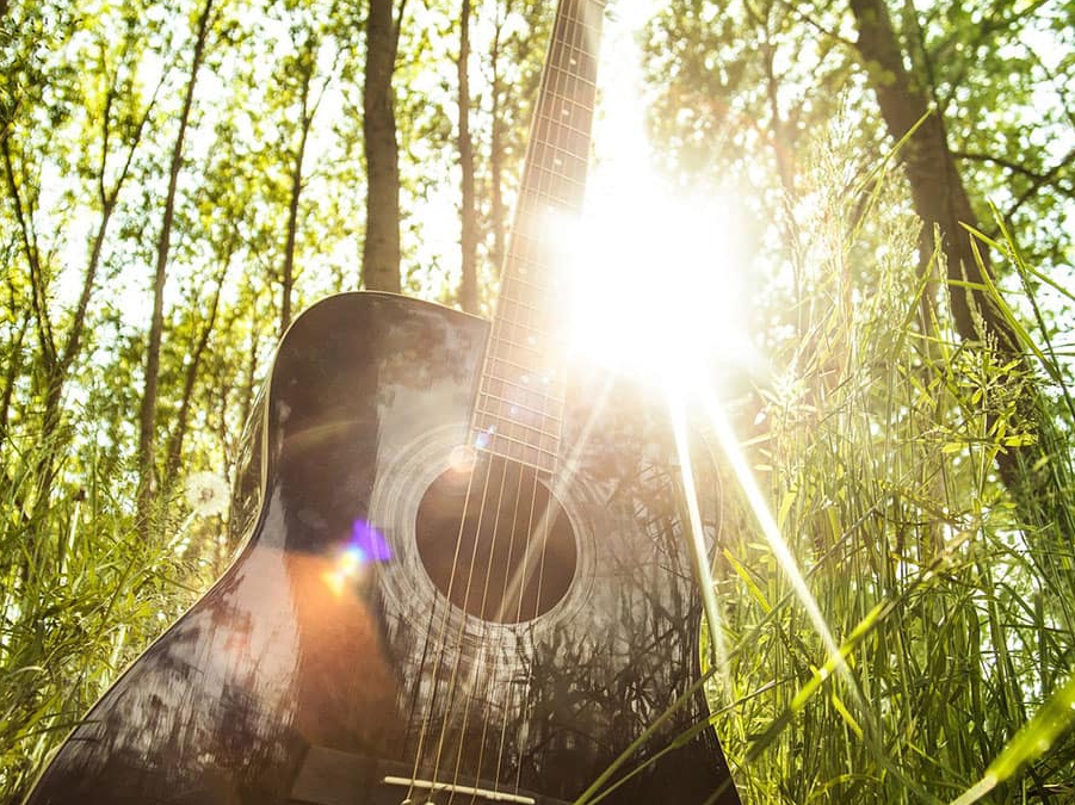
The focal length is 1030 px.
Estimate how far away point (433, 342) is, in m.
0.97
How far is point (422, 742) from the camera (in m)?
0.76
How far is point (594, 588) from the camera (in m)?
0.86
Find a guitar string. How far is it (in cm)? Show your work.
Pixel: (453, 569)
Opposite edges: (411, 794), (555, 16)
Span in pixels = √((555 − 411)² + (794 − 16)²) = 791 px
Real span ≈ 62.3 cm
Distance = focal length × real span / span in pixels = 1030 × 62.3 / 791 = 81.1 cm
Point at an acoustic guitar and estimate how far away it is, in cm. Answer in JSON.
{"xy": [425, 676], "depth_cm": 78.3}
